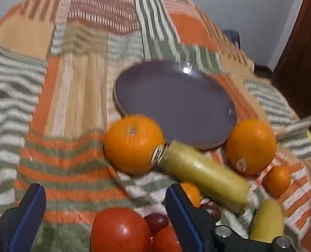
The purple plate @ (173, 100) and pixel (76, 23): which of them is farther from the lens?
pixel (76, 23)

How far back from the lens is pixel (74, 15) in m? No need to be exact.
0.43

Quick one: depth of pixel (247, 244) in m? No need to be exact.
0.08

